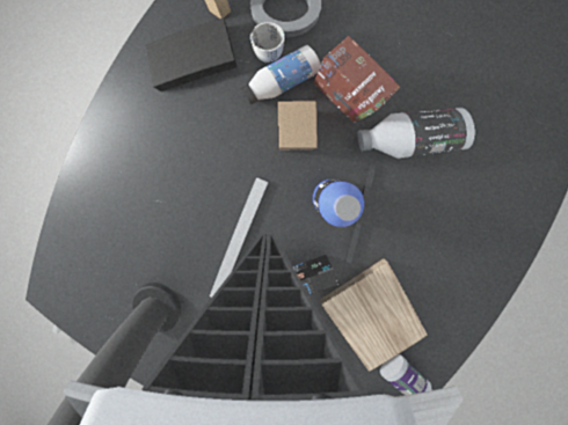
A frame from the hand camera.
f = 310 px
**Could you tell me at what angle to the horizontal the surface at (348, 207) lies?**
~0 deg.

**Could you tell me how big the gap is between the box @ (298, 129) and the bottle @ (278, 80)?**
~18 mm.

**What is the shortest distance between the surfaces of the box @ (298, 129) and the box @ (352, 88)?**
~34 mm.

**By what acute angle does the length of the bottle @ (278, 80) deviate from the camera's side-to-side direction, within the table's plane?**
~31 deg.

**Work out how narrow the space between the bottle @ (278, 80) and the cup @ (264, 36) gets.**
~8 mm.

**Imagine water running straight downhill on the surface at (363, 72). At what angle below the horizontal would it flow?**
~0 deg.

